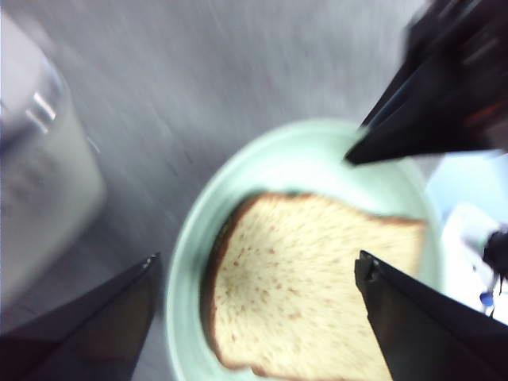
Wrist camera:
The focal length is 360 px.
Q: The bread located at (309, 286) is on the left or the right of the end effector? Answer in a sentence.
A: Measured against the claw, the bread located at (309, 286) lies right.
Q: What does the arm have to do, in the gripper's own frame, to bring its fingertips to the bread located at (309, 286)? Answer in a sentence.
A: It's 29 millimetres right, 60 millimetres down and 79 millimetres forward in the gripper's frame.
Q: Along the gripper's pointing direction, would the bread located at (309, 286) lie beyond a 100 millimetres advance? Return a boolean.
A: False
